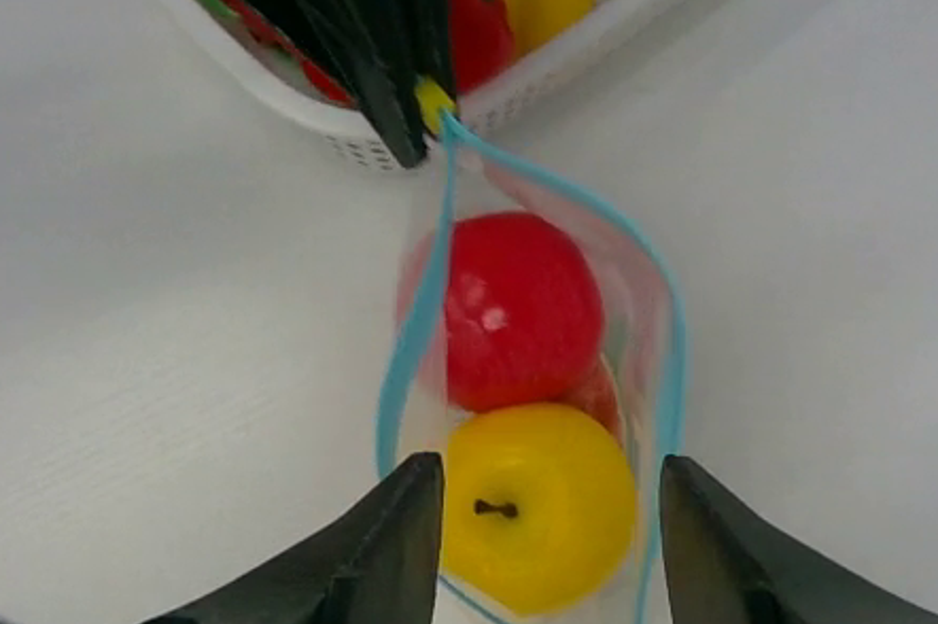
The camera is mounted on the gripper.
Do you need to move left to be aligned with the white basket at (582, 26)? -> No.
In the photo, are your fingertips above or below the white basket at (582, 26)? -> Below.
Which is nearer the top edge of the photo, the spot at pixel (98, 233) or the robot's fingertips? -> The spot at pixel (98, 233).
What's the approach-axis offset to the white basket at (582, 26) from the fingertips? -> ~25.6 cm.
